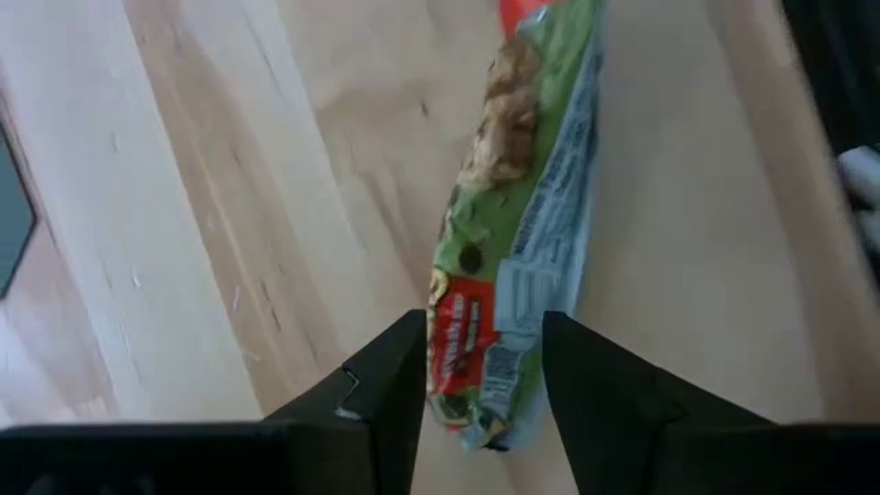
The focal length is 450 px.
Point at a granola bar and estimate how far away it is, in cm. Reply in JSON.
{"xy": [517, 206], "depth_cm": 11.5}
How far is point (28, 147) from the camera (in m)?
0.14
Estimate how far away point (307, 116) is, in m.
0.14
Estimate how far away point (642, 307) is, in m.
0.14
